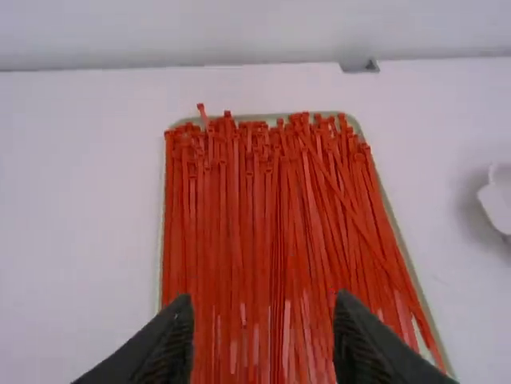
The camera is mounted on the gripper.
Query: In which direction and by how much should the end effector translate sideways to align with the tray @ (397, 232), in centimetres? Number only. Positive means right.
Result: 15.2
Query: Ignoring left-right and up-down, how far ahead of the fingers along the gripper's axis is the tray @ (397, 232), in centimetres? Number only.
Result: 22.7
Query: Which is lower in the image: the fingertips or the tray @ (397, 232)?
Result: the fingertips
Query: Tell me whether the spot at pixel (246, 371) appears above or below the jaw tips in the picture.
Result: below
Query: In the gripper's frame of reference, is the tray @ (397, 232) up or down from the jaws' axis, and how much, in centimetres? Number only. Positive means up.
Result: -12.0
